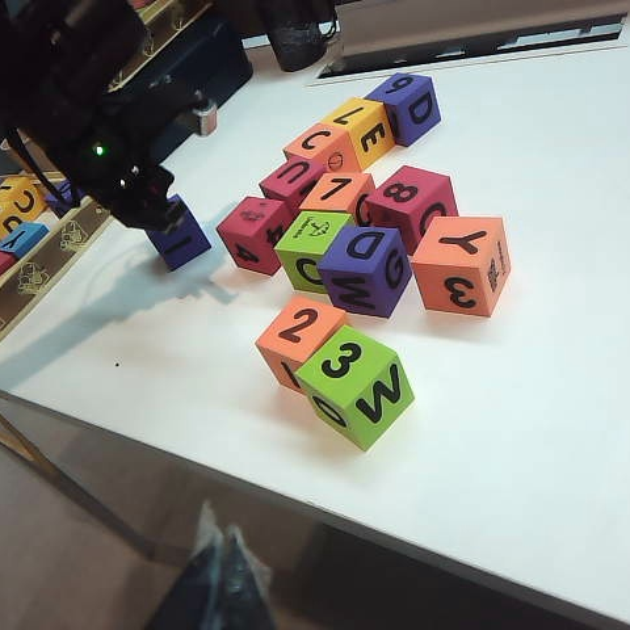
Q: Advance the TCP 40 cm along its approach direction: would it remain short of the green block at 356,386? True or false?
A: false
Q: Sideways adjustment for the green block at 356,386 in cm? Tell me briefly.
A: Around 5.3 cm to the right.
Q: Which way must you shift to be aligned with the purple block at 365,268: left or right? Tell me briefly.
A: I'm going with right.
Q: How far ahead along the tool axis is the purple block at 365,268 from the TCP in cm? Tell me briefly.
A: Roughly 33.4 cm ahead of the tips.
Q: Must the jaws be moved left so they line up with the orange cube at 461,259? True or false?
A: false
Q: Given the gripper's current pointing direction, how far ahead of the fingertips is the orange cube at 461,259 in cm? Tell me briefly.
A: The orange cube at 461,259 is 30.9 cm ahead.
